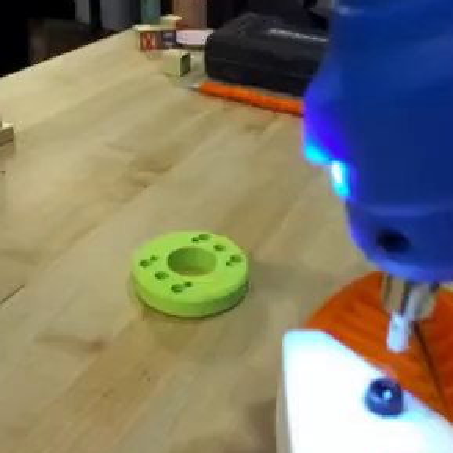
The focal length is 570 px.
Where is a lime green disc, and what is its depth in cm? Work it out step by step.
Position in the image: (188, 265)
Opposite edges: (132, 275), (248, 275)
Apparent size = 248 - 132 = 116 px
Physical size ≈ 8.5 cm
Distance = focal length * physical size / apparent size = 570 * 8.5 / 116 = 41.8 cm
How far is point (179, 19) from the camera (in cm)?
95.6
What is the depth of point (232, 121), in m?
0.704
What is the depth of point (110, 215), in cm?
51.1
